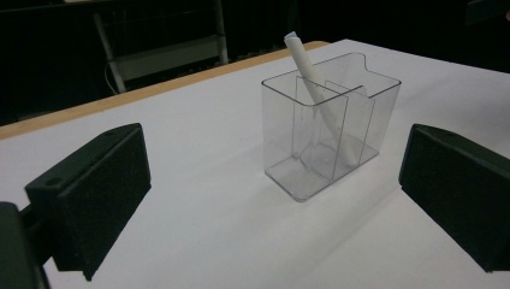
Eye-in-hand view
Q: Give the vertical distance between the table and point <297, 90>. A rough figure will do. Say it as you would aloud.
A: nine centimetres
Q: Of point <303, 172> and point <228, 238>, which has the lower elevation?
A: point <228, 238>
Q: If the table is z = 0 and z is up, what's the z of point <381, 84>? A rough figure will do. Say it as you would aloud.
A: eight centimetres
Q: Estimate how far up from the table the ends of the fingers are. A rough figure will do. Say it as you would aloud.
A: twelve centimetres
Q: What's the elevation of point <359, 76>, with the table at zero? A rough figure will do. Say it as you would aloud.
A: eight centimetres
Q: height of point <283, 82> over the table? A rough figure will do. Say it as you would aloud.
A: ten centimetres
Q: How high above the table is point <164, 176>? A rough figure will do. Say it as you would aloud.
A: zero centimetres
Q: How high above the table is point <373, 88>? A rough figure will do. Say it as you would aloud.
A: eight centimetres
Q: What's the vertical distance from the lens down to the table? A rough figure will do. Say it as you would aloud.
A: nineteen centimetres
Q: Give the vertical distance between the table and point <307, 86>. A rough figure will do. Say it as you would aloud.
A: nine centimetres
